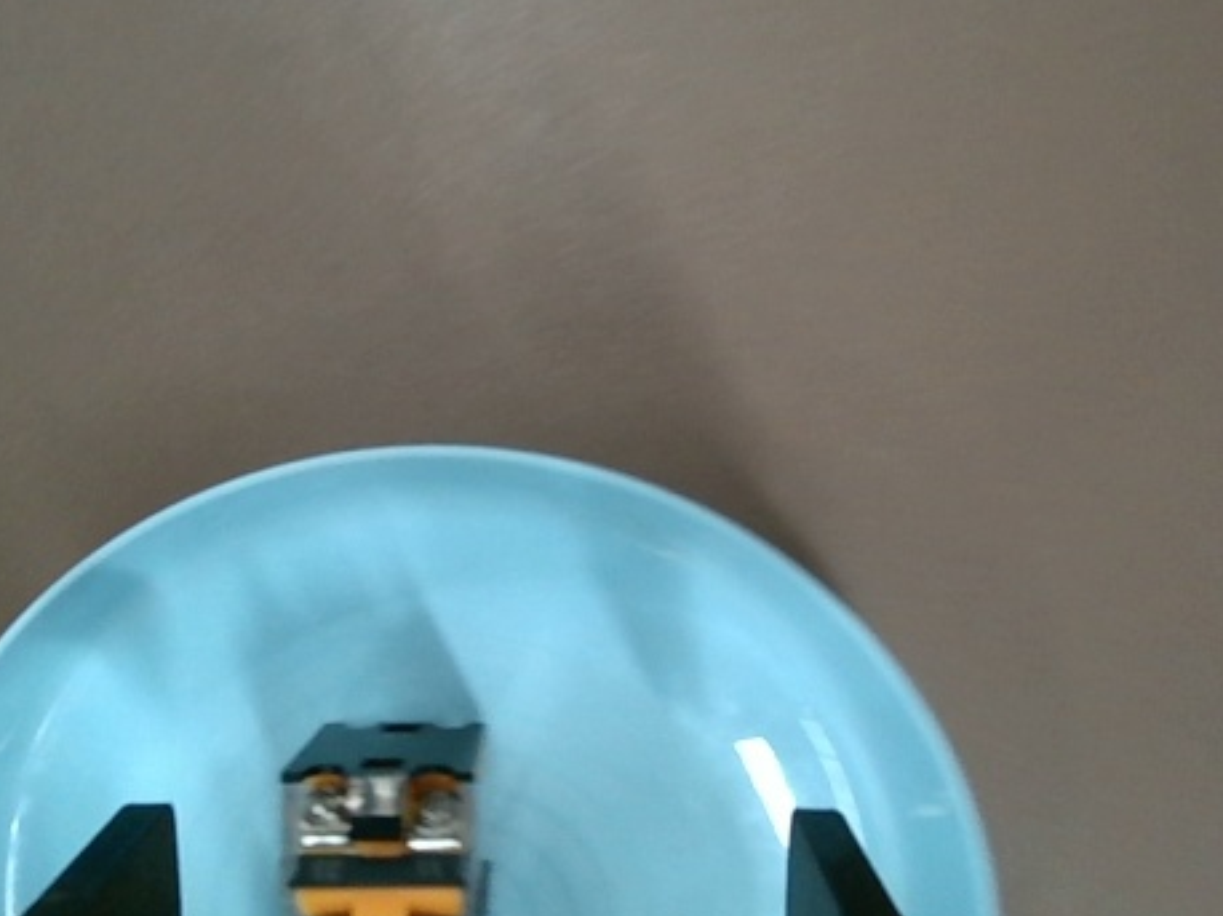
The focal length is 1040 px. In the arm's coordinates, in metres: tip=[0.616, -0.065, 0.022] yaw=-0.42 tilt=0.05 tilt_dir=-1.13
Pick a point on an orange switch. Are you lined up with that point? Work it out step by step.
Orange switch: at (385, 901)
Spot straight below the gripper: (482, 864)
Gap right in the picture: about -0.014 m
Gap up in the picture: about 0.001 m
Picture right, in the arm's axes = (cos(yaw), sin(yaw)) = (cos(-0.42), sin(-0.42)) = (0.913, -0.408)
Picture up, in the arm's axes = (-sin(yaw), cos(yaw)) = (0.408, 0.913)
Move = gap right * picture right + gap up * picture up = -0.014 * (0.913, -0.408) + 0.001 * (0.408, 0.913) = (-0.012, 0.007) m
Target = tip + move = (0.616, -0.065) + (-0.012, 0.007) = (0.604, -0.058) m
Distance to move = sqrt((-0.012)^2 + 0.007^2) = 0.014 m
Lined up (within 0.02 m)? 0.014 < 0.02, so yes
